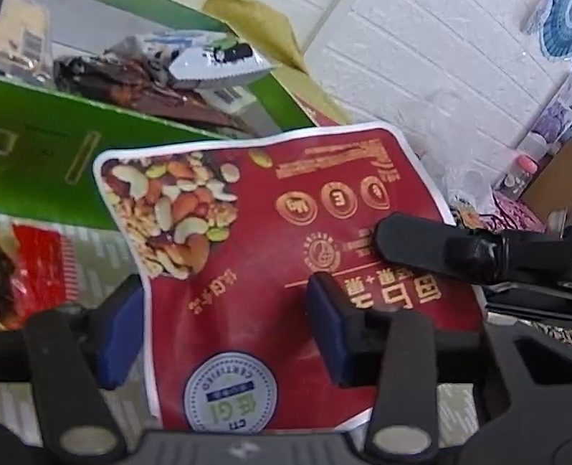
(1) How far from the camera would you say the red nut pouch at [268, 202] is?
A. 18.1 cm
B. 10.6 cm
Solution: A. 18.1 cm
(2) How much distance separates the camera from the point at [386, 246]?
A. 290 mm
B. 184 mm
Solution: B. 184 mm
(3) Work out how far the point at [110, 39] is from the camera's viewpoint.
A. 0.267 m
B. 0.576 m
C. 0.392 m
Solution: C. 0.392 m
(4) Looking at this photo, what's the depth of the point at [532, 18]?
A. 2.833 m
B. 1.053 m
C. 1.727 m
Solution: B. 1.053 m
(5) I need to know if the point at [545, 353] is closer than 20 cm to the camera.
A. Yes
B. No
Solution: A. Yes
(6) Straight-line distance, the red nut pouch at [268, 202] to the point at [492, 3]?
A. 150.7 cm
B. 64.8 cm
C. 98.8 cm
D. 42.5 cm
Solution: C. 98.8 cm
